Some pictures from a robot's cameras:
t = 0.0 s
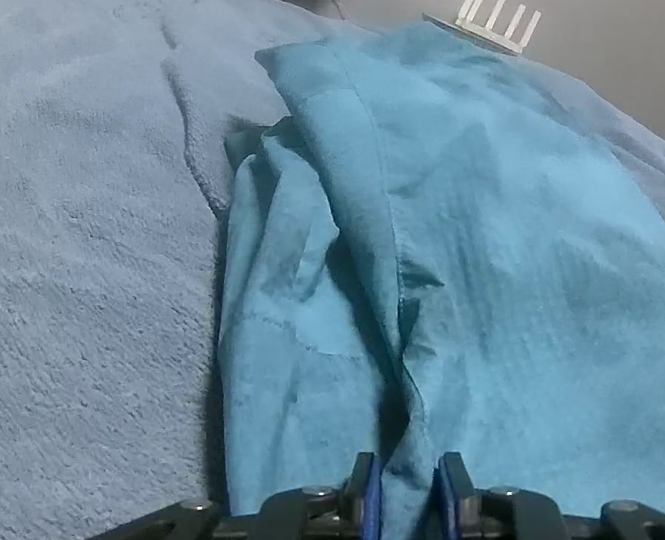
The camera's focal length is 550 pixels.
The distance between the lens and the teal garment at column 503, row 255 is 20.8 cm.
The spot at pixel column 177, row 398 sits 17.8 cm from the camera.
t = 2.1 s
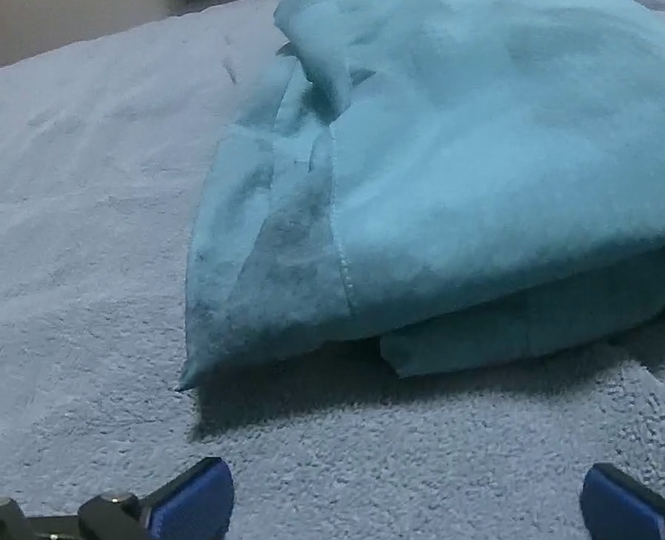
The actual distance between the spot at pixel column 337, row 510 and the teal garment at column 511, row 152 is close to 12.0 cm.
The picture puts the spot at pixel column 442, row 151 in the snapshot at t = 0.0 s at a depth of 24.8 cm.
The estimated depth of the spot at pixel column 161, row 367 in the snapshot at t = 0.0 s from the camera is 18.5 cm.
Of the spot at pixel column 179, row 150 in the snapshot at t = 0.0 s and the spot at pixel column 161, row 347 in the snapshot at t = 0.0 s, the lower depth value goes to the spot at pixel column 161, row 347 in the snapshot at t = 0.0 s.
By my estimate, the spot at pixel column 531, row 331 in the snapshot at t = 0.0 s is 19.3 cm from the camera.
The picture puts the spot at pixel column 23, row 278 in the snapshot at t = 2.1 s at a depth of 24.7 cm.
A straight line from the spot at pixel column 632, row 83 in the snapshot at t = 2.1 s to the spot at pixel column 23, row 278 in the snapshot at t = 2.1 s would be 28.5 cm long.
